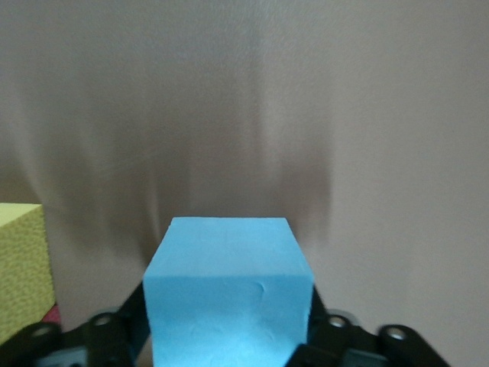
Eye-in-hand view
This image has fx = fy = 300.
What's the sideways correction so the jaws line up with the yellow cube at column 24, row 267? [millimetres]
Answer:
left 94 millimetres
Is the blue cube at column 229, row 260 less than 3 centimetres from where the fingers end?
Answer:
no
